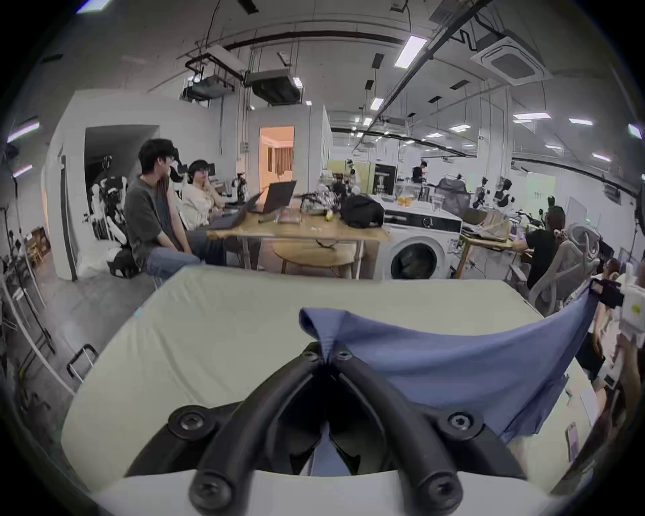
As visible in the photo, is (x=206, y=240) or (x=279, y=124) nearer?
(x=206, y=240)

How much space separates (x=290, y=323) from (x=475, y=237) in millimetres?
1332

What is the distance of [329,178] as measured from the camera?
220.39 inches

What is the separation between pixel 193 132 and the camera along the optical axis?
3528mm

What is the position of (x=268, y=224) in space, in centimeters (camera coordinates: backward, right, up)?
(-101.3, -29.9, 18.7)

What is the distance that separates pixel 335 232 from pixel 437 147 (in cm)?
859.8

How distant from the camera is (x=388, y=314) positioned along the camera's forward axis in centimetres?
67.0

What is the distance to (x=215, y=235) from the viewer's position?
35.08 inches

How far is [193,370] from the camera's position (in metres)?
0.382

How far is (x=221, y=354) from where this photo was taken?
45.2cm

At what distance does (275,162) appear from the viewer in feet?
17.773

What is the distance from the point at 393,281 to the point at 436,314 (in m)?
0.281

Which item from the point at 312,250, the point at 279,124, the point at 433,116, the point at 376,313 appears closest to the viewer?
the point at 376,313

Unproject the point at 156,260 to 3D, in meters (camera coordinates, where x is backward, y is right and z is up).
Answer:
(-0.869, -1.003, -0.011)

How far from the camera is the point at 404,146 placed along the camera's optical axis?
21.658ft

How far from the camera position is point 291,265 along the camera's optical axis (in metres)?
1.495

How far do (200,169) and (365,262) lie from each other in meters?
1.604

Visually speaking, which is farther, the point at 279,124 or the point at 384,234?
the point at 279,124

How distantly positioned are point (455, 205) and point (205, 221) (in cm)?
273.7

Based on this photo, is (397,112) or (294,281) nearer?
(294,281)

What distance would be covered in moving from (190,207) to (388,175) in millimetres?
7174

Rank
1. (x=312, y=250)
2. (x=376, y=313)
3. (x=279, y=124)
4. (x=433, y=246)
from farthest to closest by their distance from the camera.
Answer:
(x=279, y=124) > (x=312, y=250) > (x=433, y=246) > (x=376, y=313)

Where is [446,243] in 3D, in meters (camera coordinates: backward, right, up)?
(-1.118, 0.836, 0.103)
